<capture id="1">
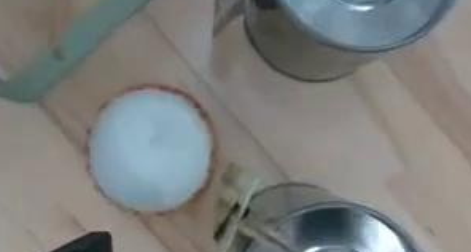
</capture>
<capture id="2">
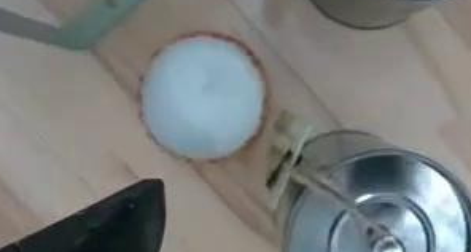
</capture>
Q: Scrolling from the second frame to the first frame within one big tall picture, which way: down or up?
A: Up.
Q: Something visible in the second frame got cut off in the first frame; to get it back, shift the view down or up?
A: Down.
